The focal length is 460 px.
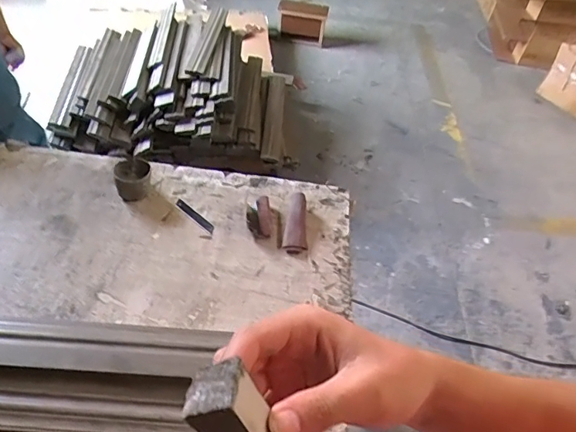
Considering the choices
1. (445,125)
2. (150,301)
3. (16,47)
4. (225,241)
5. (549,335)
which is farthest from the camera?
(445,125)

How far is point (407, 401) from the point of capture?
0.868 ft

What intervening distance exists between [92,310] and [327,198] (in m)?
0.47

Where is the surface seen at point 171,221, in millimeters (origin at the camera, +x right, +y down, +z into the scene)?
(-214, 11, 858)

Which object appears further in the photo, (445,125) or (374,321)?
(445,125)

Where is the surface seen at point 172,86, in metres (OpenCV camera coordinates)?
(-0.491, -0.550, 1.975)

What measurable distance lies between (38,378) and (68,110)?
157.7cm

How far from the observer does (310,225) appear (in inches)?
34.46

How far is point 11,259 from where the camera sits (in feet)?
2.54

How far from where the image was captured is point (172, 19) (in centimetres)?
243.0

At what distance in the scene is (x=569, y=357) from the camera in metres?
1.73

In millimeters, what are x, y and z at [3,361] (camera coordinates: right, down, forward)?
(-380, 194, 620)

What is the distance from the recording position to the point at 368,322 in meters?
1.76

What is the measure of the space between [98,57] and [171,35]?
0.37 m

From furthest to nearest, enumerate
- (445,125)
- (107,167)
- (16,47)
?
1. (445,125)
2. (16,47)
3. (107,167)

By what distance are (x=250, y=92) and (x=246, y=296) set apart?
174.9cm

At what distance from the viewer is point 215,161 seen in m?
2.00

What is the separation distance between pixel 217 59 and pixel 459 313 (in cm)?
152.7

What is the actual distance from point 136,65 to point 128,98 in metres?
0.25

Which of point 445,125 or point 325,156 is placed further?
point 445,125

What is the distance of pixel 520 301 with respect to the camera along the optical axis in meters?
1.86

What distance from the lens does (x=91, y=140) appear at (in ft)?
6.32

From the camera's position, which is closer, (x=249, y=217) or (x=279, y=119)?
(x=249, y=217)
